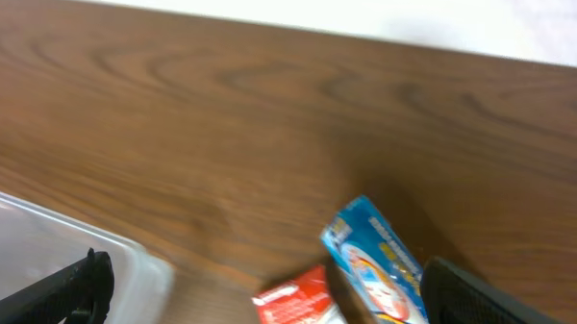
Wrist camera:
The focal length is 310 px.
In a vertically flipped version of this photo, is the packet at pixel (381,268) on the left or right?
right
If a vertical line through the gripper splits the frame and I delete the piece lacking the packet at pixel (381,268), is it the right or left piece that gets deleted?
left
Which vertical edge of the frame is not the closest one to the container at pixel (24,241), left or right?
right
